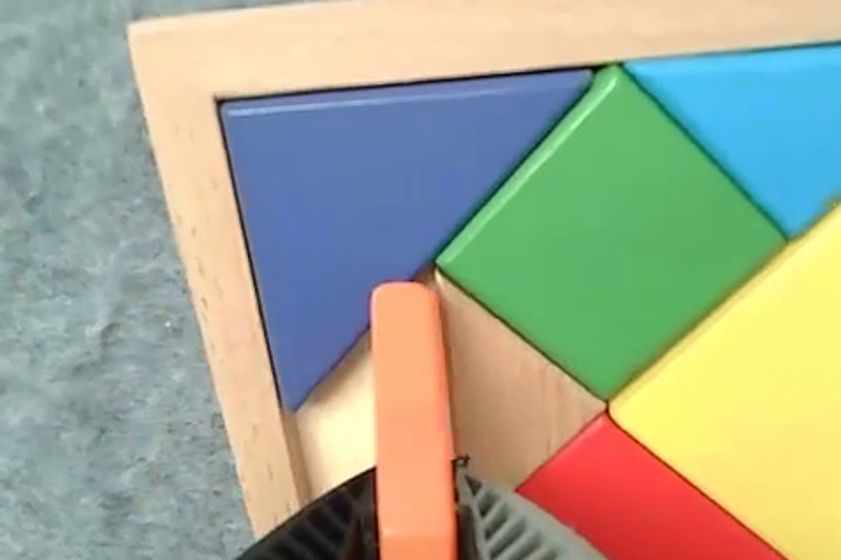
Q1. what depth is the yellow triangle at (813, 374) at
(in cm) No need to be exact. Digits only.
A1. 12

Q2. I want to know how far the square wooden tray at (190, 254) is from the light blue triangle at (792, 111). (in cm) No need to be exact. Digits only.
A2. 8

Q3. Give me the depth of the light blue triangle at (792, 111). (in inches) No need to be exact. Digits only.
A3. 4

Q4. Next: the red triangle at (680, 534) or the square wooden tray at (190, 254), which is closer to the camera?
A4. square wooden tray

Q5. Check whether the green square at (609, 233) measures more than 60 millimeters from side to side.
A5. no

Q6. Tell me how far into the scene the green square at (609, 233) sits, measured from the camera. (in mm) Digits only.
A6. 110

